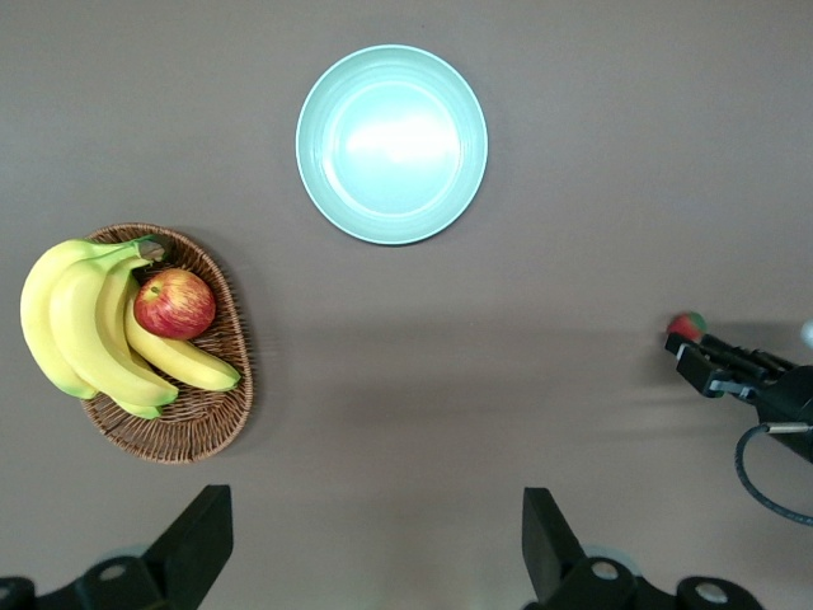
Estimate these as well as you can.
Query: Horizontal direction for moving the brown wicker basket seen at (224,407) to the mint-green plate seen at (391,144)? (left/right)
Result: right
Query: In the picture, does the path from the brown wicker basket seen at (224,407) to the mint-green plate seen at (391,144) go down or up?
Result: up
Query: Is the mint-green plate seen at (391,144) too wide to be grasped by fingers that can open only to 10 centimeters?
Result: yep
